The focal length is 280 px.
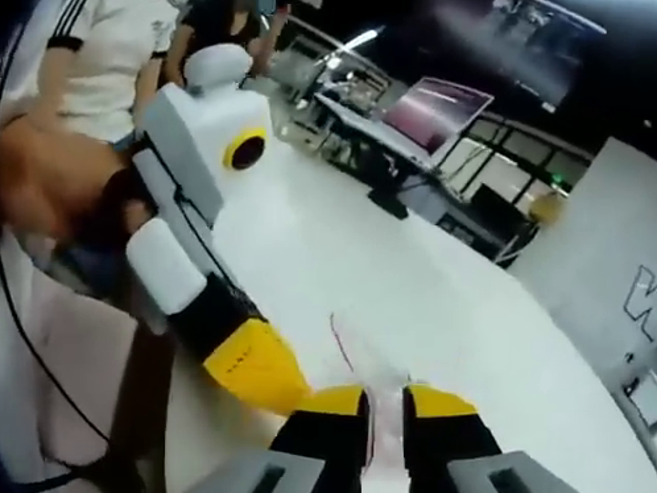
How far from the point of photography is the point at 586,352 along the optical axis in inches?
59.56

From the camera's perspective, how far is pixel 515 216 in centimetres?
253.1

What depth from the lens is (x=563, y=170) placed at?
2.708 m

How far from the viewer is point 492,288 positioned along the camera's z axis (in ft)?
1.948

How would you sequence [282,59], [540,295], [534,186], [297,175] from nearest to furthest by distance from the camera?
[297,175] → [540,295] → [534,186] → [282,59]

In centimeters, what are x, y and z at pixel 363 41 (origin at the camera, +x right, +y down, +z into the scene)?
(45.0, -380.0, 411.6)

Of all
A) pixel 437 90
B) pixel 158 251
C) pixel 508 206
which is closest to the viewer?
pixel 158 251

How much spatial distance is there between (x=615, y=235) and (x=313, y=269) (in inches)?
117.62

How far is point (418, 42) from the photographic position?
2.123 feet

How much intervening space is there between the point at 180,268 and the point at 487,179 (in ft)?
15.192

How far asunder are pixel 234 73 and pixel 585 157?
162.99 inches

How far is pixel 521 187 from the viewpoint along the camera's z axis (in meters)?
3.282

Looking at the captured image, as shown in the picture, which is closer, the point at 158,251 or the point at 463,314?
the point at 158,251

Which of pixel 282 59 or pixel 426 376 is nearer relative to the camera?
pixel 426 376

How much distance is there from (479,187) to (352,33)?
3.775 m

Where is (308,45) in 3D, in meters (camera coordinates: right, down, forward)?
(-0.561, -3.729, 4.216)

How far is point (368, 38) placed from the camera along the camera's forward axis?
4086 mm

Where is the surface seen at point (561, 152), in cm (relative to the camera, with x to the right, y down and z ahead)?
(320.8, -142.6, 276.5)

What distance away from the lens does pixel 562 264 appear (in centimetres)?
202.5

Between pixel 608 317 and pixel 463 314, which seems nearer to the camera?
pixel 463 314

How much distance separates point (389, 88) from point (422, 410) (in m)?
5.268

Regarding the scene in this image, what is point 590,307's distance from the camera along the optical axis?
1.667m

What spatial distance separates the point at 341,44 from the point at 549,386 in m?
5.558
